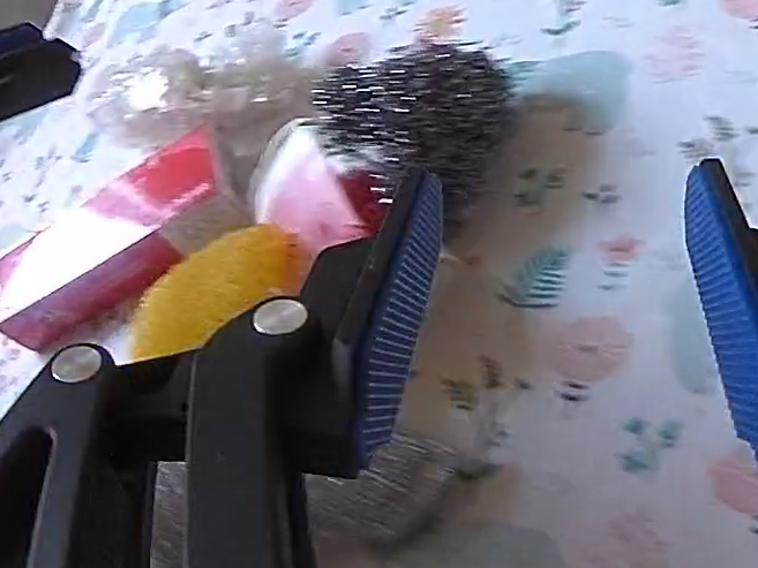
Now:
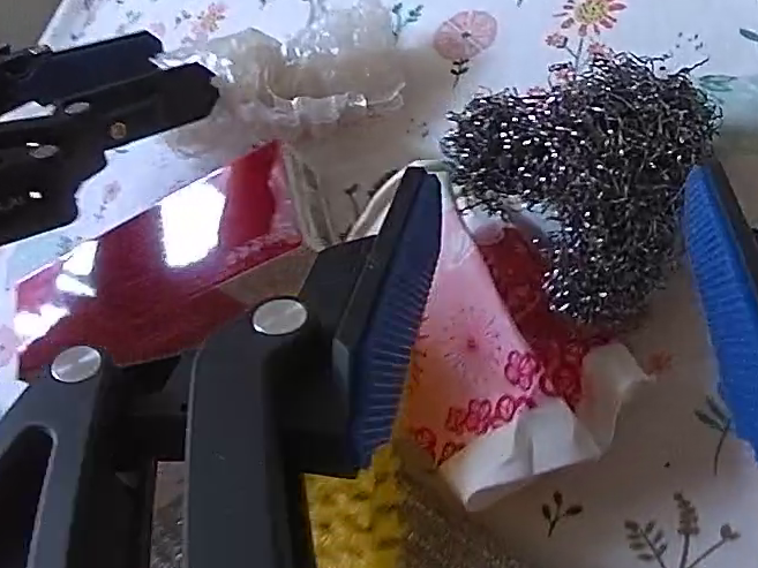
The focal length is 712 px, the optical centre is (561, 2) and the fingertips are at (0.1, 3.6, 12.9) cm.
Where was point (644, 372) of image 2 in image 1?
[459, 267]
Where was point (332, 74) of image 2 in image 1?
[241, 79]
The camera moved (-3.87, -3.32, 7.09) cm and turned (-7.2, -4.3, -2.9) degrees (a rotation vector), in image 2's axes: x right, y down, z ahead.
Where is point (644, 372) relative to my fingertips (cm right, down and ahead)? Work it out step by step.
Same point in image 1: (459, 267)
Lens distortion: too large to triangulate
Depth ≈ 14.4 cm
Right of the camera ≈ 1.9 cm
Down from the camera ≈ 8.4 cm
Offset = (right, down, depth) − fingertips = (1.9, 8.4, 14.4) − (0.1, 3.6, 12.9) = (1.8, 4.8, 1.5) cm
Between the fingers? no
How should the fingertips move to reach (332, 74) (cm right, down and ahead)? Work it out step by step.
Same point in image 1: (241, 79)
Lens distortion: noticeable, but triangulation still works here
Corrected for the turn = (241, 79) rotated by (7.2, 4.3, 2.9) degrees = (303, -26)
Disparity in y = -26 − 74 = -100 px
Pixels from centre = -26 − 2 = -28 px
Depth = (focal length × move down − pixels from centre × move ahead) ÷ disparity = (712 × (-3.32) − (-28) × 7.09) ÷ (-100) = (-2363.84 − (-198.52)) ÷ (-100) = -2165.32 ÷ (-100) = 21.7 cm
Right of the camera ≈ -7.2 cm
Down from the camera ≈ 2.3 cm
Offset = (right, down, depth) − fingertips = (-7.2, 2.3, 21.7) − (0.1, 3.6, 12.9) = (-7.3, -1.3, 8.8) cm
Between the fingers? no
